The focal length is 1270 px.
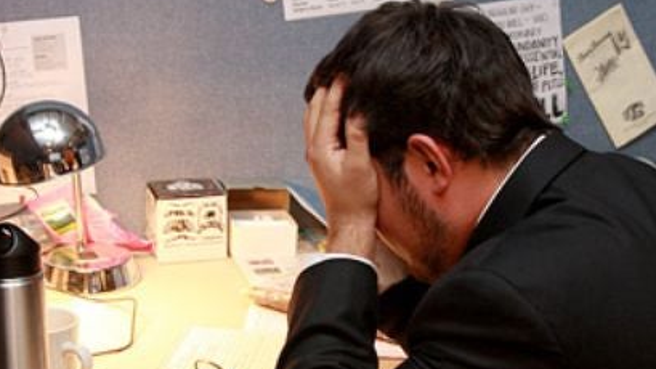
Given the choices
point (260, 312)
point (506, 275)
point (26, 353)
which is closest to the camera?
point (506, 275)

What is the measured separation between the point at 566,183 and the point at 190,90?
2.80ft

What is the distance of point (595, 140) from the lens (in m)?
2.08

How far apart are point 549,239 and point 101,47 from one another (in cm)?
96

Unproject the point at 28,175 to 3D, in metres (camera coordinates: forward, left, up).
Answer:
(1.52, 0.36, 0.01)

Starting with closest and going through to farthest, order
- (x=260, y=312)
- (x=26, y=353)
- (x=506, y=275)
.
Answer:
(x=506, y=275)
(x=26, y=353)
(x=260, y=312)

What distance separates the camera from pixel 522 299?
1.02 m

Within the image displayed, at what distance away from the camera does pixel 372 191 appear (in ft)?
4.34

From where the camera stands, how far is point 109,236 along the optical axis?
1.85 m

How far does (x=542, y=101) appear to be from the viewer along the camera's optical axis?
6.68ft

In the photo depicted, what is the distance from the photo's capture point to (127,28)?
1.85 metres

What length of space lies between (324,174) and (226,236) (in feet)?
1.84

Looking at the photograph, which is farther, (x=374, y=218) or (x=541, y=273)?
(x=374, y=218)

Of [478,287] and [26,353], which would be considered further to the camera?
[26,353]

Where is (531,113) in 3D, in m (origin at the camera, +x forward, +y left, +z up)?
(1.25, -0.20, 0.07)

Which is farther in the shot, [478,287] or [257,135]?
[257,135]

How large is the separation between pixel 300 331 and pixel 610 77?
3.21 ft

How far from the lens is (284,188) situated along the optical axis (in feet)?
6.32

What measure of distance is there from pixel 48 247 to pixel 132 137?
0.21 meters

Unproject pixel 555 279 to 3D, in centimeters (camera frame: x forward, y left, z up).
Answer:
(103, -19, -8)

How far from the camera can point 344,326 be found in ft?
4.14

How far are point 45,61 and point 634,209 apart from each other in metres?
0.99

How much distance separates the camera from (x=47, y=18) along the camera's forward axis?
71.6 inches
